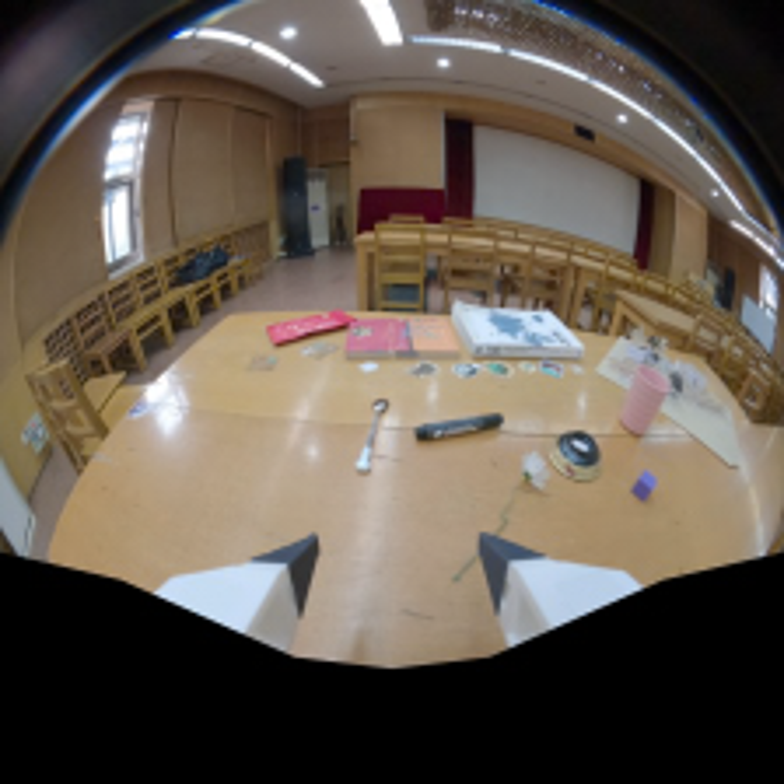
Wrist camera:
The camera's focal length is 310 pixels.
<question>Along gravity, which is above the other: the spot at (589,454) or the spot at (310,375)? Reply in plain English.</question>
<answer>Of the spot at (589,454) and the spot at (310,375), the spot at (589,454) is higher.</answer>
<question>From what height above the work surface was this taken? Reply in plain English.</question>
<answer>The lens's height over the work surface is 12 in.</answer>
